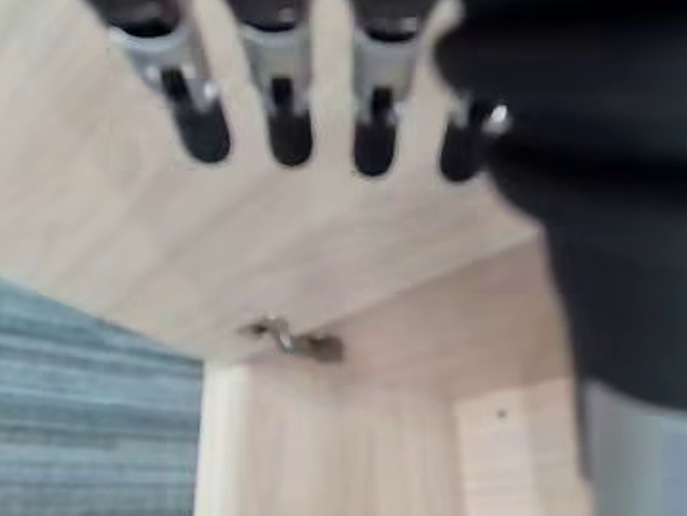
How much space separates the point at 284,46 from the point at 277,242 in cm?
25.0

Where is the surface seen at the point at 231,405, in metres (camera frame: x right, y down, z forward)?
(-0.115, 0.151, 0.597)

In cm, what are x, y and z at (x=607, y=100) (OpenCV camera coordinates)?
(2.1, -1.3, 4.6)

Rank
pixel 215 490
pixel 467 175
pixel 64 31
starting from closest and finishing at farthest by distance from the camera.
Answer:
pixel 467 175 → pixel 64 31 → pixel 215 490

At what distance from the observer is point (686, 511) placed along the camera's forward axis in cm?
6.2

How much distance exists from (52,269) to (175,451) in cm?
23.9

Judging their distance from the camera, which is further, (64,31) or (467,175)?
(64,31)

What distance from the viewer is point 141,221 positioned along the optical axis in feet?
1.244

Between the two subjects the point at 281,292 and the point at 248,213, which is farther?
the point at 281,292

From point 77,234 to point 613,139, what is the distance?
412 mm

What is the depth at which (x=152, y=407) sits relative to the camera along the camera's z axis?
0.598 m

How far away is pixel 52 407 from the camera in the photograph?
538mm

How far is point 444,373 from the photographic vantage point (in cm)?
63.7

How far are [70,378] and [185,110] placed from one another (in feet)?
1.600

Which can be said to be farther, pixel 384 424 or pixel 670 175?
pixel 384 424

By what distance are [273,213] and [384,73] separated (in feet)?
0.758

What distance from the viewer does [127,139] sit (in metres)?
0.309

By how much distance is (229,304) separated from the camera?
47.0cm

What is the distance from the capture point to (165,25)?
11.1cm

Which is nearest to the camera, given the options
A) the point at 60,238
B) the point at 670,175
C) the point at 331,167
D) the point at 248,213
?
the point at 670,175

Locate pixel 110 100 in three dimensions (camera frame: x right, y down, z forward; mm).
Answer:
(-111, -75, 286)

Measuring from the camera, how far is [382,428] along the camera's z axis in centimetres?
70.1

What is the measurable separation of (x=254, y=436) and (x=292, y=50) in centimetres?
51.2
